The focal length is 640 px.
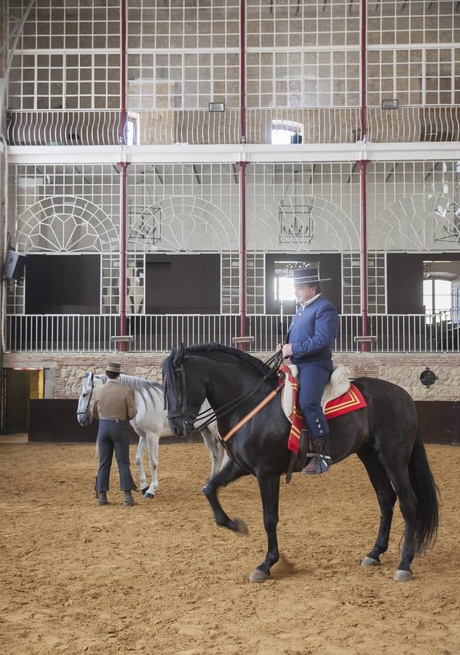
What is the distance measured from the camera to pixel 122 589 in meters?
4.85

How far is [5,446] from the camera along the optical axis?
15062 mm

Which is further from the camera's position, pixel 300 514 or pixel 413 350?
pixel 413 350

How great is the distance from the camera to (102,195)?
17.4m

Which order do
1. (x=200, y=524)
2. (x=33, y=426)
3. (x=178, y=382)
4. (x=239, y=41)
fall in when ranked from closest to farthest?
(x=178, y=382), (x=200, y=524), (x=33, y=426), (x=239, y=41)

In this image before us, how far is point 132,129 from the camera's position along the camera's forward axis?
2119 centimetres

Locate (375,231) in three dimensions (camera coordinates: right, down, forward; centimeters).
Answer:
(461, -302, 2011)

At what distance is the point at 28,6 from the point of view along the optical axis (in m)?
18.1

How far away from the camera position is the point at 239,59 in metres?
19.7

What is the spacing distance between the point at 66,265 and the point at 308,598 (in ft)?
60.4

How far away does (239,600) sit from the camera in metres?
4.52

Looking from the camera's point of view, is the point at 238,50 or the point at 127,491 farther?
the point at 238,50

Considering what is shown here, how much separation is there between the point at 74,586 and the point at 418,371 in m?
13.1

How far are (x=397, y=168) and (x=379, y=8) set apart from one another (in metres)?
4.96

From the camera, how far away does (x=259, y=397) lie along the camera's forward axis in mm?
5312

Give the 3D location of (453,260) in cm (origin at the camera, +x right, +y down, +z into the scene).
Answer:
(775, -234, 2212)

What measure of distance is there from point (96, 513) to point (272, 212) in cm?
1432

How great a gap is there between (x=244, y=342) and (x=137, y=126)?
9.22 m

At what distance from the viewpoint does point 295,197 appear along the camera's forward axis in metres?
20.2

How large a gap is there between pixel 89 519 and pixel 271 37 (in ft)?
57.1

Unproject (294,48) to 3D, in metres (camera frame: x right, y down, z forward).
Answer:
(1.78, -7.69, 17.55)

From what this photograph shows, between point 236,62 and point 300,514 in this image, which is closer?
point 300,514

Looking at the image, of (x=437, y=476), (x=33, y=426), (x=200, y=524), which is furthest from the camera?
(x=33, y=426)
